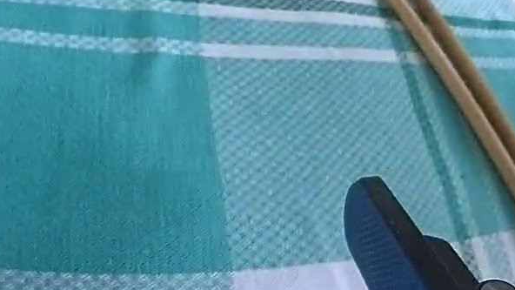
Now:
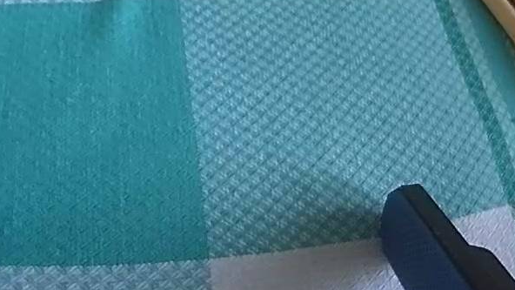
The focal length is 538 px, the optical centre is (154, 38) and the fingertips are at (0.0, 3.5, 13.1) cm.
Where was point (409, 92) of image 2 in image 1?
[383, 149]
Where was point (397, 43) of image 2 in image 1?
[375, 110]
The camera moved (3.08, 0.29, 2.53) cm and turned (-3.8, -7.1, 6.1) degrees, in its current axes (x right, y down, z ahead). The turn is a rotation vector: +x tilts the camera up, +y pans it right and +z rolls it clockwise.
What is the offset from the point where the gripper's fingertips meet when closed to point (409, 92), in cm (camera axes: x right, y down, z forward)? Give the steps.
Match in image 1: (383, 149)
Lens distortion: large, but it mostly cancels out here
With the camera's turn undone = (383, 149) rotated by (3.8, 7.1, -6.1) degrees = (473, 88)
Parallax in x = 473 - 409 = 64 px
Pixels from centre = 473 - 154 = 319 px
Depth = (focal length * move right - pixels from centre * move ahead) / parallax = (538 * 3.08 - 319 * 2.53) / 64 = (1657.04 - 807.07) / 64 = 849.97 / 64 = 13.3 cm
Right of the camera ~ 6.9 cm
Down from the camera ~ 1.5 cm
From the fingertips = (right, down, depth) - fingertips = (6.9, 1.5, 13.3) - (0.0, 3.5, 13.1) = (6.9, -2.0, 0.2) cm
Is that point where the fingertips would close? no
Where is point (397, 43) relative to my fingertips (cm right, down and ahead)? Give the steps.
Match in image 1: (375, 110)
Lens distortion: large, but it mostly cancels out here
With the camera's turn undone = (375, 110) rotated by (3.8, 7.1, -6.1) degrees = (461, 48)
Parallax in x = 461 - 397 = 64 px
Pixels from centre = 461 - 154 = 307 px
Depth = (focal length * move right - pixels from centre * move ahead) / parallax = (538 * 3.08 - 307 * 2.53) / 64 = (1657.04 - 776.71) / 64 = 880.33 / 64 = 13.8 cm
Right of the camera ~ 6.7 cm
Down from the camera ~ 0.2 cm
From the fingertips = (right, down, depth) - fingertips = (6.7, 0.2, 13.8) - (0.0, 3.5, 13.1) = (6.7, -3.3, 0.7) cm
Is that point where the fingertips would close? no
